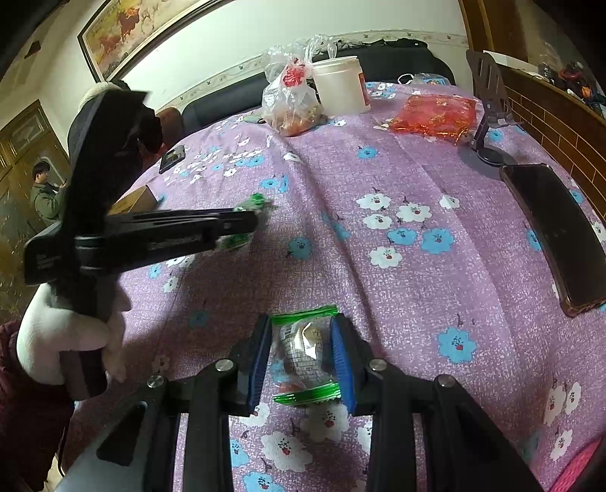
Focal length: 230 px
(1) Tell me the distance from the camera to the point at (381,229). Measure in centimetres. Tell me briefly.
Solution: Approximately 16.3 centimetres.
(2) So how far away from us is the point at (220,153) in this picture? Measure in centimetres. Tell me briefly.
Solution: Its depth is about 38.6 centimetres.
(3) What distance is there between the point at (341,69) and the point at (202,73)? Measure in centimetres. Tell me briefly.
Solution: Straight line: 170.1 centimetres.
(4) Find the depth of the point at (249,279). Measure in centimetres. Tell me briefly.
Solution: About 17.2 centimetres from the camera.
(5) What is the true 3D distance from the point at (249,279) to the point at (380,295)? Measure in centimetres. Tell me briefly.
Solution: approx 9.5 centimetres
